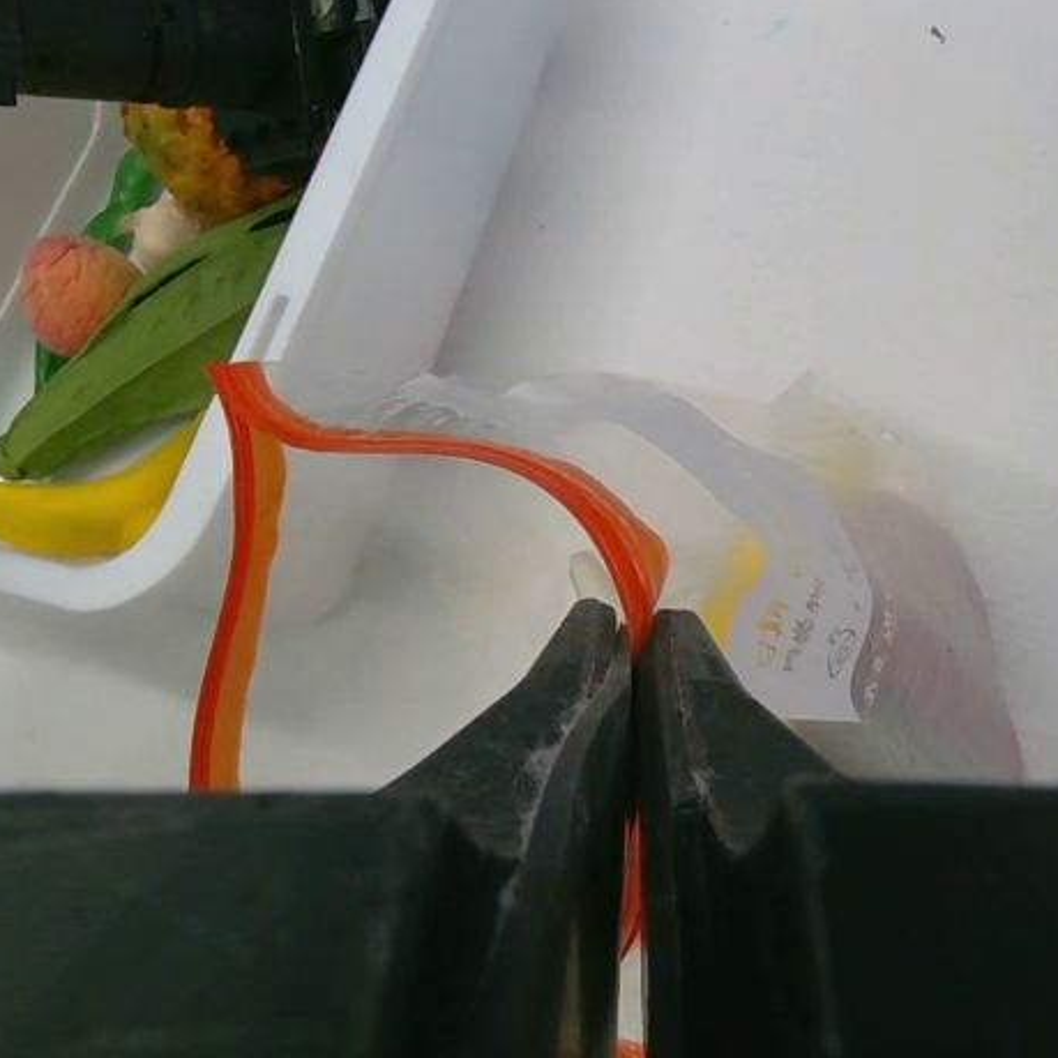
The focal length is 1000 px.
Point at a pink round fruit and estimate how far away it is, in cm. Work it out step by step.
Pixel: (79, 291)
Edge pixels: (32, 328), (100, 243)
Apparent span = √((100 − 32)² + (328 − 243)²) = 109 px
Actual span ≈ 5.7 cm
Distance = focal length × actual span ÷ apparent span = 1000 × 5.7 ÷ 109 = 52.3 cm
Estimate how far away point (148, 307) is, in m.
0.499
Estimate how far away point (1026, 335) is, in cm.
43.5
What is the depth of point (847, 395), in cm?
44.6
